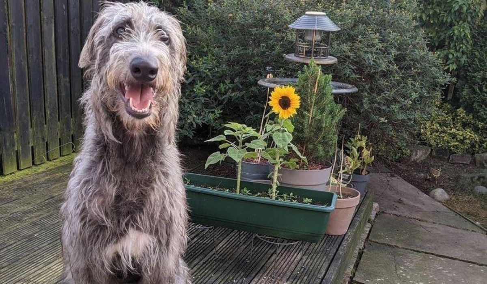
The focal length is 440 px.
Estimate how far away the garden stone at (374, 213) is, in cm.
506.2
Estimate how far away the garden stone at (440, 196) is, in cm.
595.3
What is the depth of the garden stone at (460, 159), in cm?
717.6
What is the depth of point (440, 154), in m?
7.23
